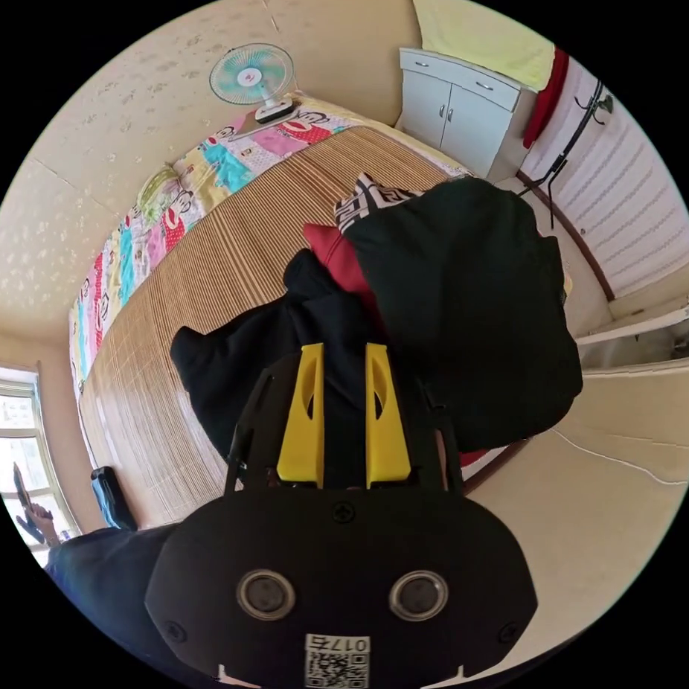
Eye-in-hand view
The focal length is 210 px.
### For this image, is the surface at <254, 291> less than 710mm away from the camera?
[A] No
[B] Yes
[B]

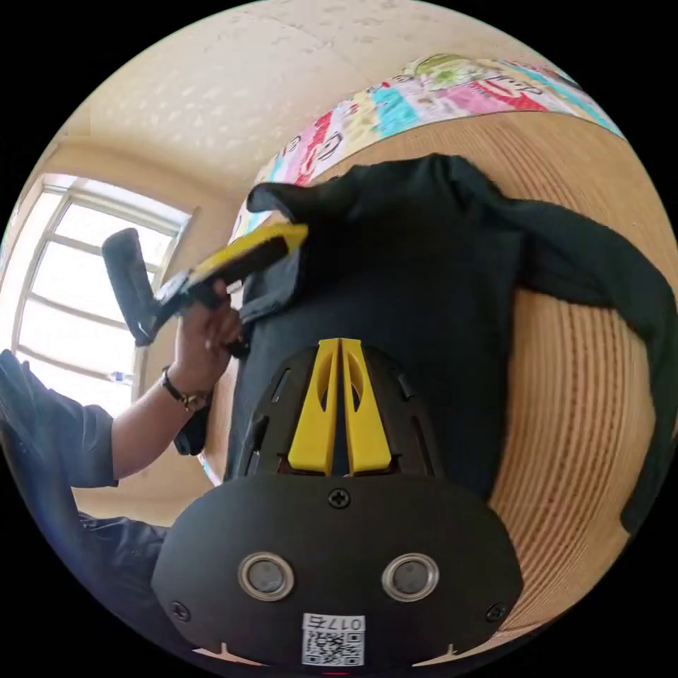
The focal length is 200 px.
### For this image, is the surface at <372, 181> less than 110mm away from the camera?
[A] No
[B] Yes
[A]

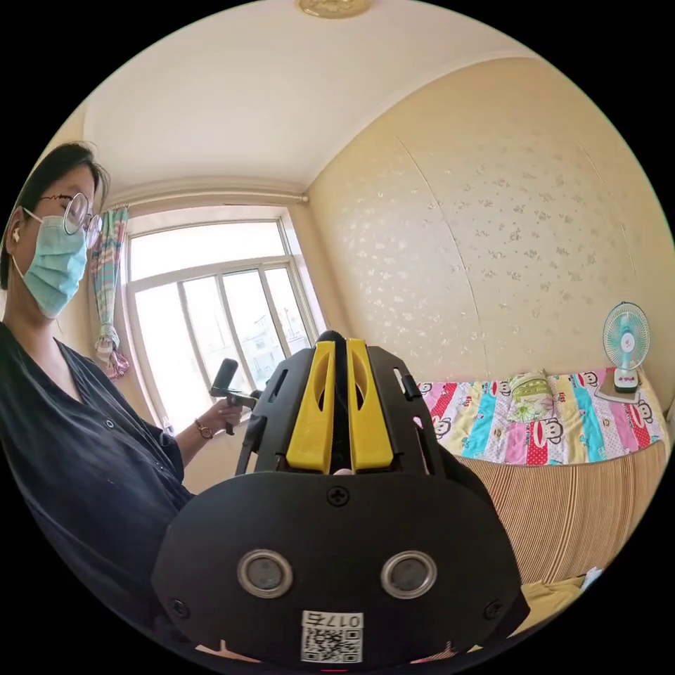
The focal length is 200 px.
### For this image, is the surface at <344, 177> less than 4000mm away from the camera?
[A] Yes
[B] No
[A]

